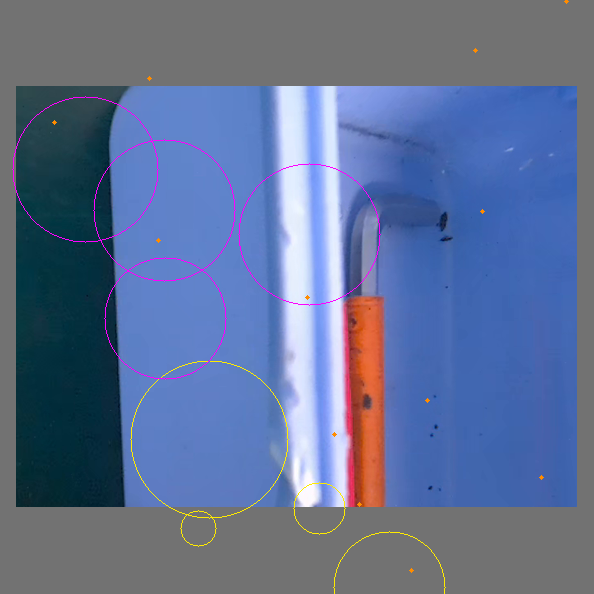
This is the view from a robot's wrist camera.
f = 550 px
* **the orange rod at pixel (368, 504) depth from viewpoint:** 17.3cm.
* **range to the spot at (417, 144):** 19.6cm.
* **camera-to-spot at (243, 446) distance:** 8.3cm.
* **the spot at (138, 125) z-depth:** 11.5cm.
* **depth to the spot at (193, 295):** 9.5cm.
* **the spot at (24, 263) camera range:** 11.3cm.
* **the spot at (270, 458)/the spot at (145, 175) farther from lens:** The spot at (145, 175).
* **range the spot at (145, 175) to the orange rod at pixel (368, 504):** 11.6cm.
